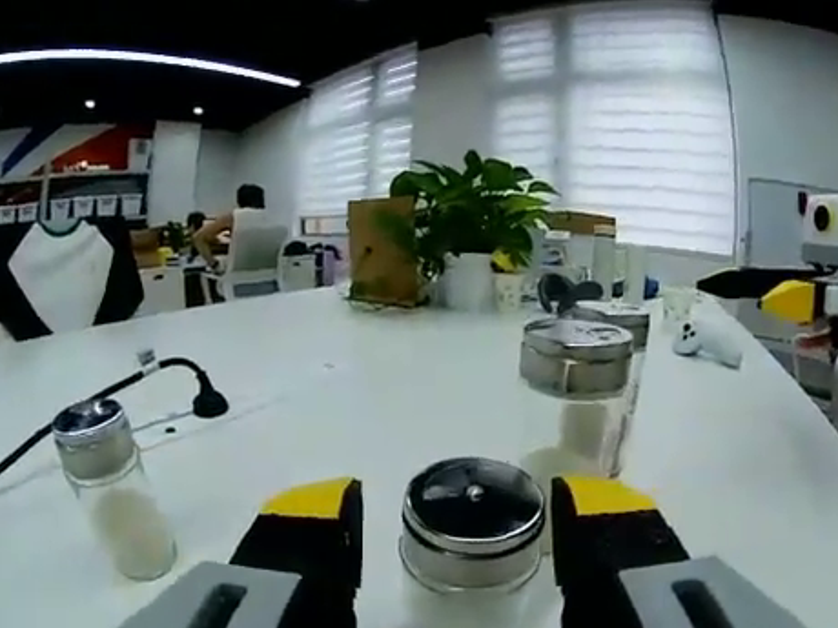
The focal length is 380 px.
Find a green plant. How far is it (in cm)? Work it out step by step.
Position in the image: (481, 208)
Opposite edges: (383, 222), (548, 202)
Span in pixels = sqrt((548 - 383)^2 + (222 - 202)^2) = 166 px
Actual span ≈ 35.3 cm
Distance from the camera = focal length * actual span / span in pixels = 380 * 35.3 / 166 = 80.8 cm
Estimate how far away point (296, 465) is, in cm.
24.7
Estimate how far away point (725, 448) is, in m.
0.266
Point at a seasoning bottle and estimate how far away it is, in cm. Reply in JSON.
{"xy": [474, 512], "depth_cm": 9.7}
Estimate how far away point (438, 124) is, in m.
2.778
